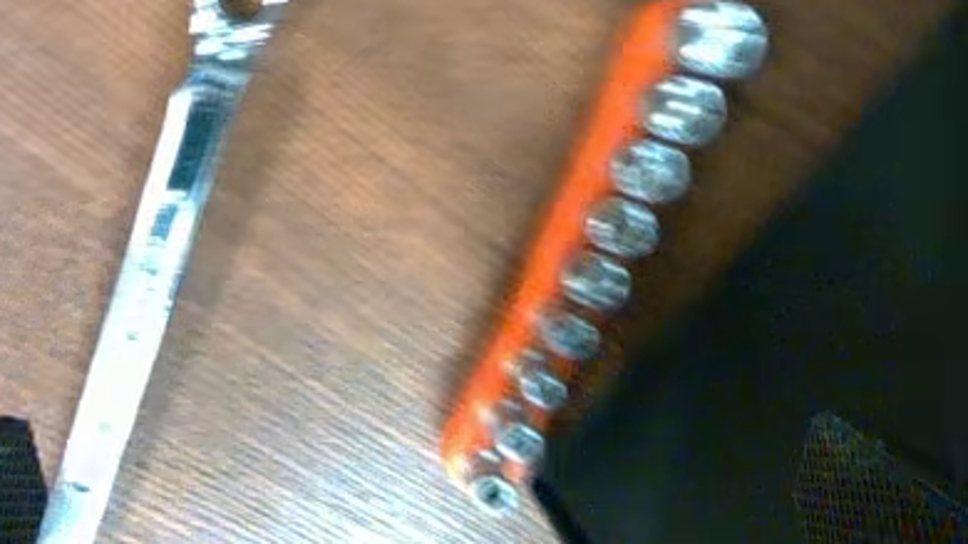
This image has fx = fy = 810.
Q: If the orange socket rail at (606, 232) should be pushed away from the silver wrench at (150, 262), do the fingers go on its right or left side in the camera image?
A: Left.
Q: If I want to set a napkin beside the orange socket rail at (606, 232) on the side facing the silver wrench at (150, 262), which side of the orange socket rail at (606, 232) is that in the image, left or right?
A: Left.
